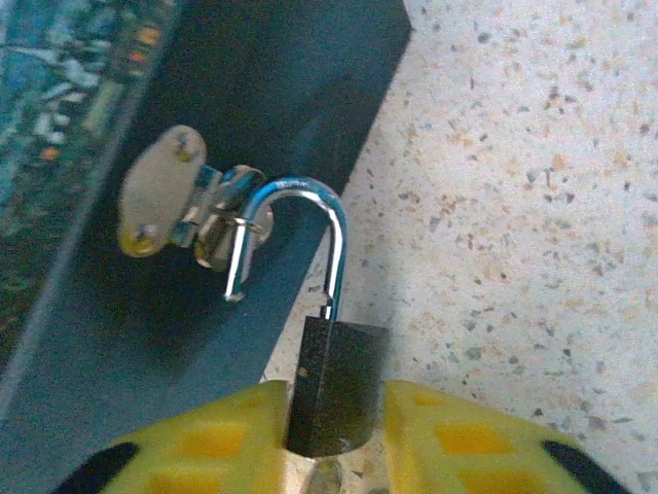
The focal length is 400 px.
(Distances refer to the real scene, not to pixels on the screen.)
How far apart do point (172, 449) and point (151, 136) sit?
0.164ft

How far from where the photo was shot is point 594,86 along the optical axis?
0.102 meters

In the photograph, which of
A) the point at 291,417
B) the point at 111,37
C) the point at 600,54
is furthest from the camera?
the point at 600,54

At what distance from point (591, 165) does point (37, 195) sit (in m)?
0.116

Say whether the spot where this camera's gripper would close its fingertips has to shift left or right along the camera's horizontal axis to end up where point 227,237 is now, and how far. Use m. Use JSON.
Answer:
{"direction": "left", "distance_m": 0.022}

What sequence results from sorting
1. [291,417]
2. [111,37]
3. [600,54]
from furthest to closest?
[600,54]
[291,417]
[111,37]

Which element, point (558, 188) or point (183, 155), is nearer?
point (183, 155)

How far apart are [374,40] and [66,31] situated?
7.3 centimetres

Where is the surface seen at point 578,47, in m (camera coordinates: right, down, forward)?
(0.066, -0.054, 0.106)

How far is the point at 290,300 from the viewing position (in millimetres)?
120

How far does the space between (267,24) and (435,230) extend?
6.6 cm

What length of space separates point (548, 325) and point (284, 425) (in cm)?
6.6

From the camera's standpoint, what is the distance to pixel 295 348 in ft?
0.397

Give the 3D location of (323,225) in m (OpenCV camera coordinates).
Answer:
(-0.002, -0.008, 0.123)

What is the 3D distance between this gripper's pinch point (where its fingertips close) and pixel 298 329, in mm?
32

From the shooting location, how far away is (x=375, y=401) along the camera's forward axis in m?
0.099

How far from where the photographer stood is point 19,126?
0.216 ft

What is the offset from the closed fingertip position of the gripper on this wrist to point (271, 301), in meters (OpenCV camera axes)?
(-0.017, -0.021, 0.017)

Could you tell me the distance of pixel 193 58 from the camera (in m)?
0.063

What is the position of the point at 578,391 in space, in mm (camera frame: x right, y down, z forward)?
(56, 32, 91)

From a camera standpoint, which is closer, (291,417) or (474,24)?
(291,417)

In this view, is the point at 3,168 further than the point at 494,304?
No

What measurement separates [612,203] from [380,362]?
68 millimetres

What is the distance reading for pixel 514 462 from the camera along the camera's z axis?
0.058 metres

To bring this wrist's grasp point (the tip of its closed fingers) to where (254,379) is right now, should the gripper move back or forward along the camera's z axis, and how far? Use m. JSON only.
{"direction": "forward", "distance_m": 0.025}

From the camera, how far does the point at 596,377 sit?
0.090m

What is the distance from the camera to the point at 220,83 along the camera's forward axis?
0.069 meters
